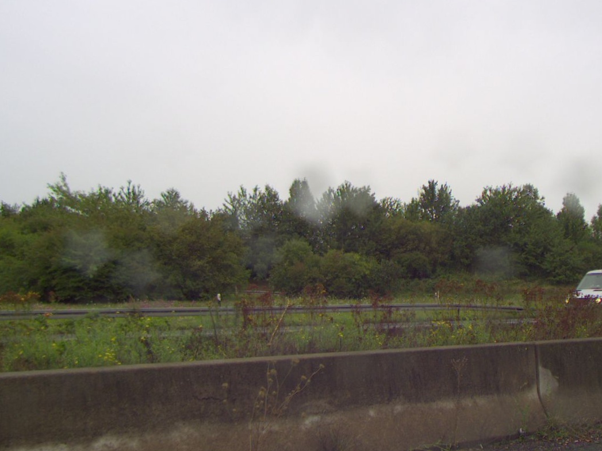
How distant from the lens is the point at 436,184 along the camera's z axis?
2834 inches

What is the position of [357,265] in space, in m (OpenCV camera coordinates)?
(4.20, 2.83, 41.04)

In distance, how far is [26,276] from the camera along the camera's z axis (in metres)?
33.2

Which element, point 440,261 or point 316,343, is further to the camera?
point 440,261

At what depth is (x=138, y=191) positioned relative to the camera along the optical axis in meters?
75.9

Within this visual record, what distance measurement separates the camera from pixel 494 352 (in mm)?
5006

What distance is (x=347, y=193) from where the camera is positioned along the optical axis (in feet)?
210

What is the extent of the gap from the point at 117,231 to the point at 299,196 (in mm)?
35471

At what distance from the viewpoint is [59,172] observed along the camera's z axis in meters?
37.6

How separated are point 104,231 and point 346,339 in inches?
1220

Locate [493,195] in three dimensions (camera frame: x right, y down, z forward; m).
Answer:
(22.36, -3.32, 64.77)

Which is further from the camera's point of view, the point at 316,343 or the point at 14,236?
the point at 14,236

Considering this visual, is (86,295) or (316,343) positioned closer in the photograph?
(316,343)

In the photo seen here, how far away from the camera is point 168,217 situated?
3745 cm

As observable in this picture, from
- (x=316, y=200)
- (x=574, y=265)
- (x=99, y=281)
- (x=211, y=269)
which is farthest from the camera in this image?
(x=316, y=200)

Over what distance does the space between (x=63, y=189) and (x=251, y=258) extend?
31471mm

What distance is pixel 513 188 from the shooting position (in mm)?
64030

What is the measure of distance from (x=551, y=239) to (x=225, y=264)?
39.4m

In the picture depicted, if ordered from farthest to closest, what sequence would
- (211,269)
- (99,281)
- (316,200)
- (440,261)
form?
(316,200) > (440,261) > (211,269) > (99,281)

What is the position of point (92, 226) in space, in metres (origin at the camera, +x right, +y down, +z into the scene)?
(-12.19, 0.09, 34.13)

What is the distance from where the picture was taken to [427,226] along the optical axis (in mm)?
62765

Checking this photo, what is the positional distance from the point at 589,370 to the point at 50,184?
37.7 meters

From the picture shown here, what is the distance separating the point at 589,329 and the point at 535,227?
195ft
